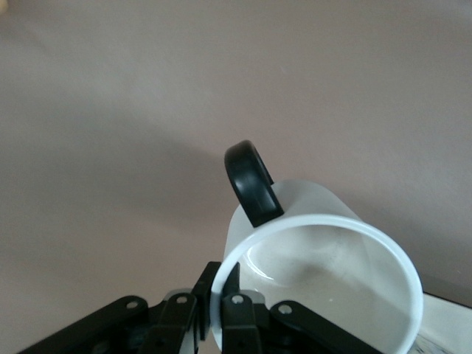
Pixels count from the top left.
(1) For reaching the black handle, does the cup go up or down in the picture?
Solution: Up.
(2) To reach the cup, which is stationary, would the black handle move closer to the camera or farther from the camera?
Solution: Farther.
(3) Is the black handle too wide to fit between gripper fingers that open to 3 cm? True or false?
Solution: False.
